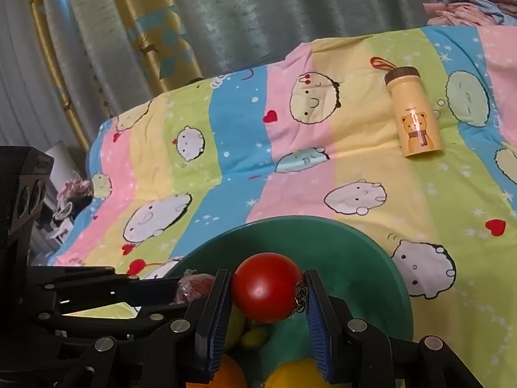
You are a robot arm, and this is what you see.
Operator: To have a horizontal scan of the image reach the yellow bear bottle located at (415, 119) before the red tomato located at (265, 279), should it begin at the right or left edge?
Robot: Right.
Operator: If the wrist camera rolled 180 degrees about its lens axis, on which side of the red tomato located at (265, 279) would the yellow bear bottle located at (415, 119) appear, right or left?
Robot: Left.
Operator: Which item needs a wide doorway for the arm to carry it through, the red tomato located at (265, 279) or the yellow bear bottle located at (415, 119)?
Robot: The yellow bear bottle.
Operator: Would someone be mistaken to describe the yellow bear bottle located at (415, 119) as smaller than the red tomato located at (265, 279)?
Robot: Yes.
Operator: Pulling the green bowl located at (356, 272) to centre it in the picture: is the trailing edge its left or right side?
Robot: Right.
